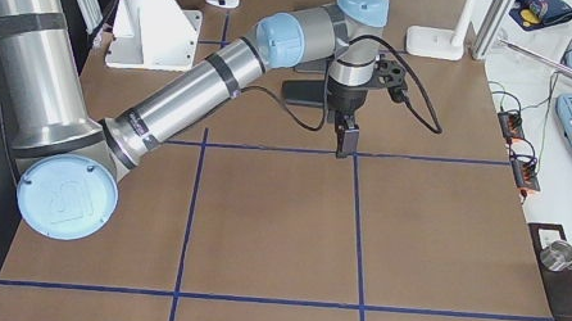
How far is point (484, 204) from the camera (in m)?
1.150
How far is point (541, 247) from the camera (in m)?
1.098
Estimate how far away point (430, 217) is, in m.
1.133
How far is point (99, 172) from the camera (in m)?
0.596
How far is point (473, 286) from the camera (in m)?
1.034
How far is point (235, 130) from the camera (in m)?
1.278
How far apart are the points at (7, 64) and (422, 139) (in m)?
1.008
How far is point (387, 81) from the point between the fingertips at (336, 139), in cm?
17.3
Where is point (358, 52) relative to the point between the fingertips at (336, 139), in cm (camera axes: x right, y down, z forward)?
0.2, -12.3, -21.3
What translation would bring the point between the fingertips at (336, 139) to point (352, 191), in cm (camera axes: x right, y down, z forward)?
7.2, 11.8, 23.1
